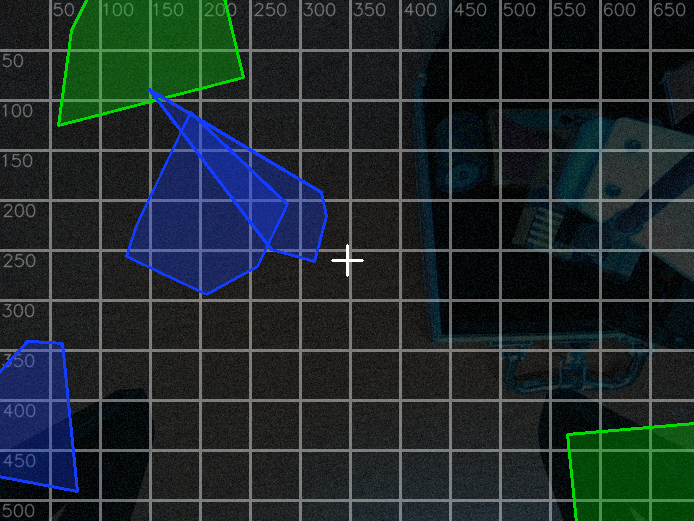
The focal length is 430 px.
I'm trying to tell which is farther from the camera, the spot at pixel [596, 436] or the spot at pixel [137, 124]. The spot at pixel [137, 124].
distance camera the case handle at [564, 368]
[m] 0.309 m.
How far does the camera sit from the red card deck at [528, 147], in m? 0.333 m.
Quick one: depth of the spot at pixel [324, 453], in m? 0.308 m.
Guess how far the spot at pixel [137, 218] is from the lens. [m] 0.343 m.
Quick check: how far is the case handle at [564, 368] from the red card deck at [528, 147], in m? 0.171 m.
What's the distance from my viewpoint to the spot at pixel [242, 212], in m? 0.345 m.
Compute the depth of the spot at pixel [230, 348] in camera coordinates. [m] 0.322 m.
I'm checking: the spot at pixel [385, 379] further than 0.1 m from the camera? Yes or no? Yes.
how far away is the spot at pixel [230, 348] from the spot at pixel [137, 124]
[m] 0.209 m.
